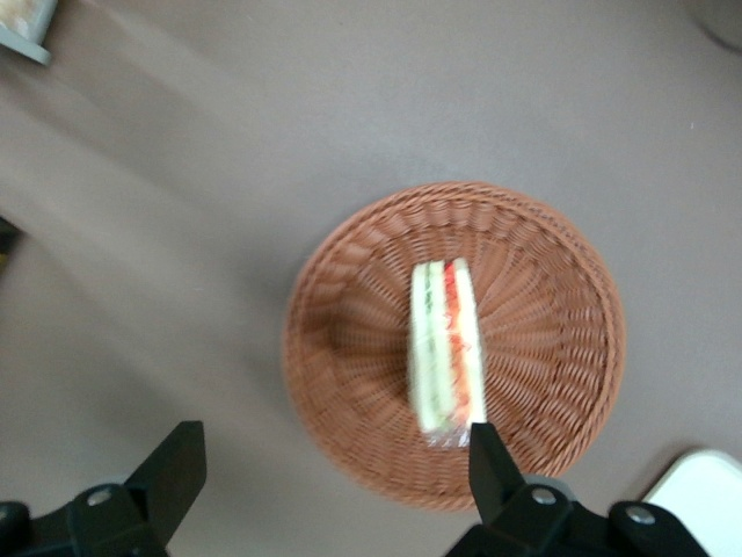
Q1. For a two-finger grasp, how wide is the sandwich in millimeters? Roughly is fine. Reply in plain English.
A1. Looks like 57 mm.

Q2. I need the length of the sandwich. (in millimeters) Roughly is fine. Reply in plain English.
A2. About 157 mm.

